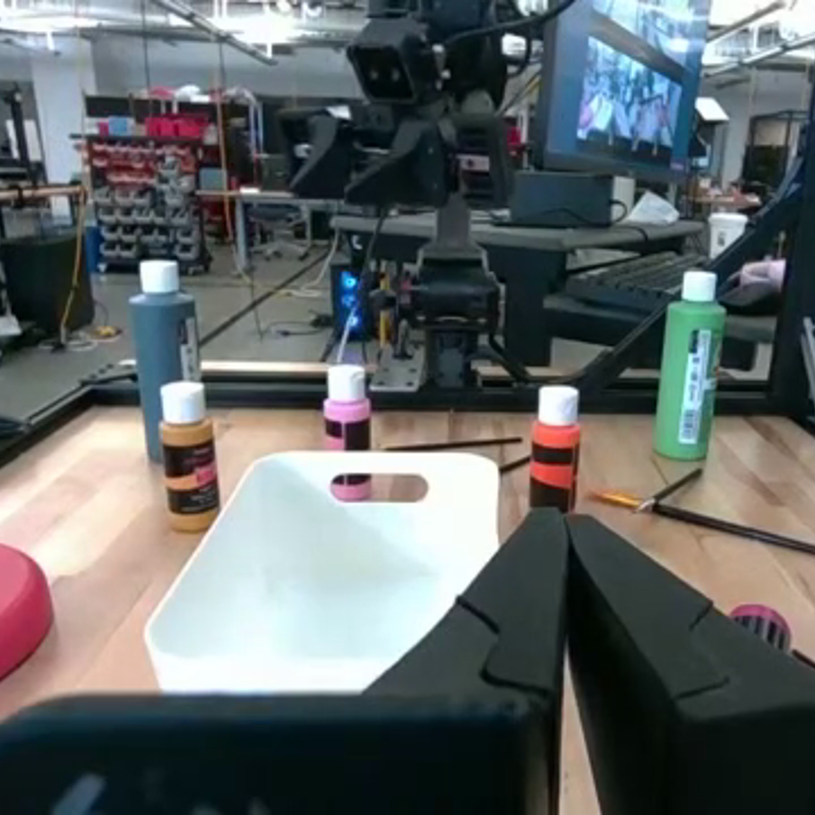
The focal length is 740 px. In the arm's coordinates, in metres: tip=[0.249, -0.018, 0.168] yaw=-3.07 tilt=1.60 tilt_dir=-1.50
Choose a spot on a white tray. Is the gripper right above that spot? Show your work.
White tray: at (331, 564)
Where the gripper would land: below the picture
Offset right in the picture ≈ -0.098 m
Offset up in the picture ≈ 0.272 m
Picture right, in the arm's axes = (cos(yaw), sin(yaw)) = (cos(-3.07), sin(-3.07)) = (-0.997, -0.072)
Picture up, in the arm's axes = (-sin(yaw), cos(yaw)) = (0.072, -0.997)
Move = offset right × picture right + offset up × picture up = -0.098 × (-0.997, -0.072) + 0.272 × (0.072, -0.997) = (0.117, -0.264) m
Target = tip + move = (0.249, -0.018) + (0.117, -0.264) = (0.366, -0.282) m
Length of the move = √(0.117² + (-0.264)²) = 0.289 m
Lined up (within 0.02 m)? 0.289 ≥ 0.02, so no
